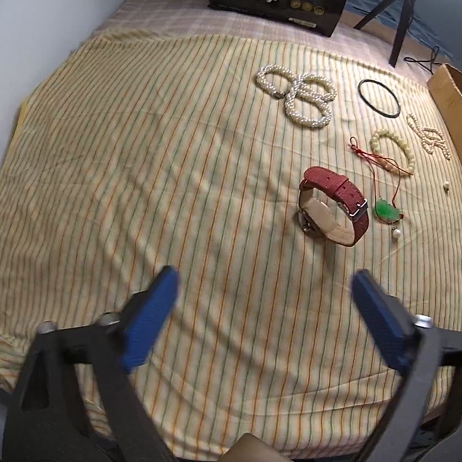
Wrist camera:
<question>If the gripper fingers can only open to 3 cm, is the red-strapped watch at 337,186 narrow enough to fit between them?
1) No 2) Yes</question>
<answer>1</answer>
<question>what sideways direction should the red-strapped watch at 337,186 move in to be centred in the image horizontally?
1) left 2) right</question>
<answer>1</answer>
